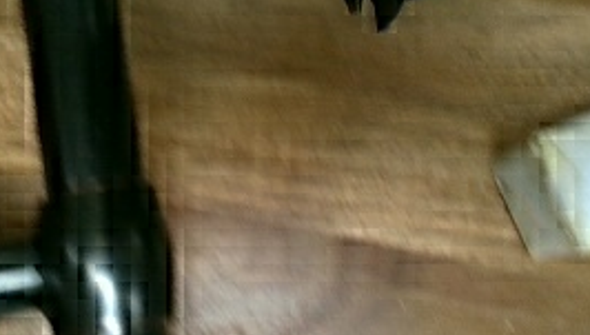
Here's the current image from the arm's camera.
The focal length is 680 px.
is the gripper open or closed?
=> can't tell from this view
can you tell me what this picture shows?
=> it's a blurry close-up of a brown wood-grain surface with a shiny black bar-like object on the left, a pale blocky object at the right edge and a small dark tip at the top.
Give me the range from the camera to the spot at column 74, row 96. Report lengths in inches. Reply in plain English.
=> The camera is 5.6 in from the spot at column 74, row 96.
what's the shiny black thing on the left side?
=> it looks like a glossy black bar with a rounded, bulging part near the bottom, but it's too blurry to say exactly what it is.
I want to know how far pixel column 54, row 229 is from the camera. Report lengths in inches. Reply in plain English.
=> It's 5.3 in away.
Could you work out the distance between pixel column 54, row 229 and pixel column 3, row 145, in inches? Reply in plain English.
=> They're about 3.3 in apart.
How far apart are the spot at column 74, row 96 and pixel column 194, row 209 in real space, point to point, in inches? Reply in plain English.
=> Approximately 2.9 in.
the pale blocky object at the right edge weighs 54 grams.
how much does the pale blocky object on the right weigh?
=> 54 grams
